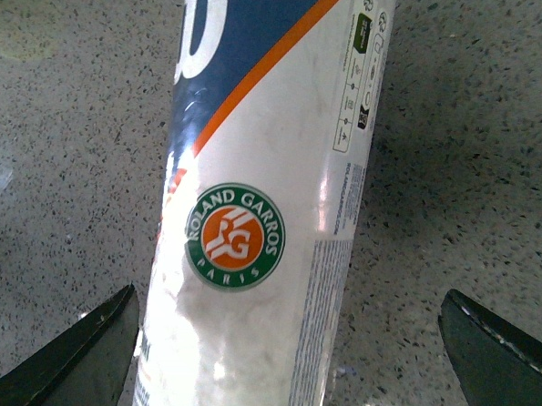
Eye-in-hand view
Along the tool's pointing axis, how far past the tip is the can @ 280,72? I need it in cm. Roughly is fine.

around 2 centimetres

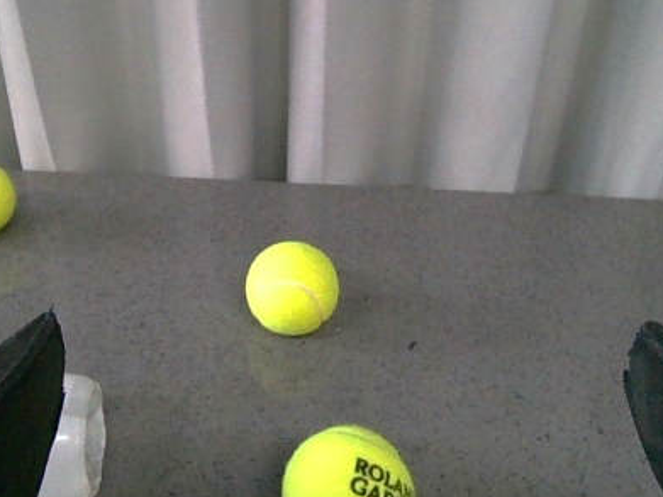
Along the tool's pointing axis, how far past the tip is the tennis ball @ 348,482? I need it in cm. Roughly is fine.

around 13 centimetres

